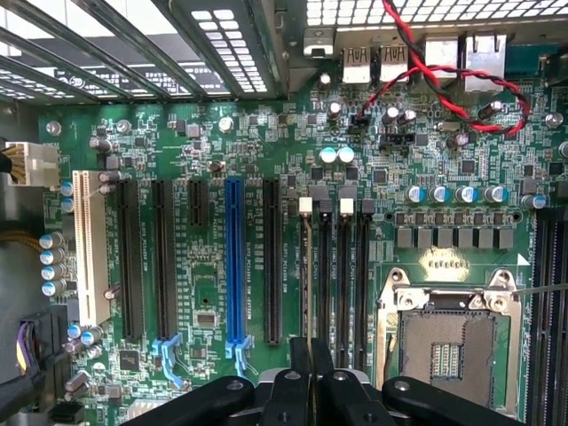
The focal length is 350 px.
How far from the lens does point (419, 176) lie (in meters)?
0.186

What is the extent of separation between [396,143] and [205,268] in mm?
125

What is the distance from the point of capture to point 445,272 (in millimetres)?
189

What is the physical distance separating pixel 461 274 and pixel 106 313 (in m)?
0.200

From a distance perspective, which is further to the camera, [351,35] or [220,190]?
[220,190]

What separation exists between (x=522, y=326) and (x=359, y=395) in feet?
0.461

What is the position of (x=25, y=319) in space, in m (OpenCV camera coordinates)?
(-0.138, 0.055, 0.184)

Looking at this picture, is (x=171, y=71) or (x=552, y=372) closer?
(x=171, y=71)

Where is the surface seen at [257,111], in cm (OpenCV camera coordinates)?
(-1.4, -5.8, 19.1)

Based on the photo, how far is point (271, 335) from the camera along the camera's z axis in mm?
196

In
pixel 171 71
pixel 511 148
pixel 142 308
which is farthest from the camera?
pixel 142 308

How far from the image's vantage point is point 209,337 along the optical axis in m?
0.203

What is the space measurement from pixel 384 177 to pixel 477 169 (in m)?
0.049

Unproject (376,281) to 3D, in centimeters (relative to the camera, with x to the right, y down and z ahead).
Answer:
(5.1, 3.6, 19.2)

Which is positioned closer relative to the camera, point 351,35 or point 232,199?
point 351,35

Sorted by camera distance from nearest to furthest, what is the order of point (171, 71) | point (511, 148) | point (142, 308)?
point (171, 71), point (511, 148), point (142, 308)

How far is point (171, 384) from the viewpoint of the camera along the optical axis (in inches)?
8.11

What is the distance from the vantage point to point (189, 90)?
0.175 m

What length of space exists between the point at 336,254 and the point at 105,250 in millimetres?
132

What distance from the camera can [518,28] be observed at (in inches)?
5.84

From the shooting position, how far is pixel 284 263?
195 mm

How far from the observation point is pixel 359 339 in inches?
7.64

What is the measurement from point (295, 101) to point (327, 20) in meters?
0.050
